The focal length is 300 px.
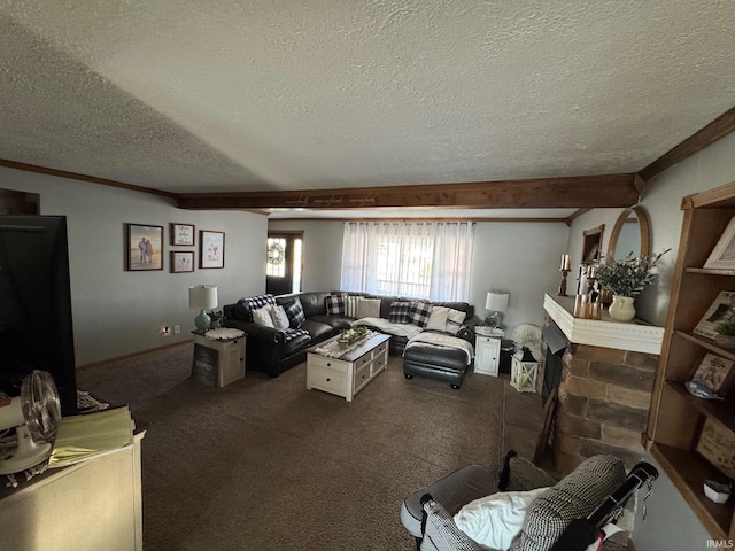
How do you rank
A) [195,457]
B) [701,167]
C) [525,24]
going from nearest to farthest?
[525,24] → [701,167] → [195,457]

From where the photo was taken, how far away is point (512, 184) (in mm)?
2605

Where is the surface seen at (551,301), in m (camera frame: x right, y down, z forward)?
(1.80, 0.25, 2.89)

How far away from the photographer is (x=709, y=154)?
147 centimetres

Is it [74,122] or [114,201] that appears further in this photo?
[114,201]

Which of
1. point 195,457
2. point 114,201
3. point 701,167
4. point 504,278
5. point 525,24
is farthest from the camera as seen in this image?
point 504,278

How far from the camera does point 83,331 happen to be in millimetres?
3445

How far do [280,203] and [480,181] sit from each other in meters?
2.20

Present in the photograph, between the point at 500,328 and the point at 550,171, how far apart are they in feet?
9.59

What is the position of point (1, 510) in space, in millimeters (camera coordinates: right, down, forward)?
(-992, 637, 804)

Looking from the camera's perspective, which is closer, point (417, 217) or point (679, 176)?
point (679, 176)

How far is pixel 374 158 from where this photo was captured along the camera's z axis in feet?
7.09

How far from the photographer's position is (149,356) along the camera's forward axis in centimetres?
402

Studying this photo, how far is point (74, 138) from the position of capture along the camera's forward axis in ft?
6.81

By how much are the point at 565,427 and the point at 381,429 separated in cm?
145

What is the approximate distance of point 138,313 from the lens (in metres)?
3.98

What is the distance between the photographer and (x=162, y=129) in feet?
5.91

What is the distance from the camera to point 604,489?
1.05 meters

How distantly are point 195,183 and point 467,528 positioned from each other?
3.76m

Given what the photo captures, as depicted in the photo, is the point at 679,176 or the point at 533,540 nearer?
the point at 533,540

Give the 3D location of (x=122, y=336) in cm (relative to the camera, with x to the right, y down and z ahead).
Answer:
(-316, 79, 382)

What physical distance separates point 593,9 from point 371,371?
359cm

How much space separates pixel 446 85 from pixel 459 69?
0.11 m
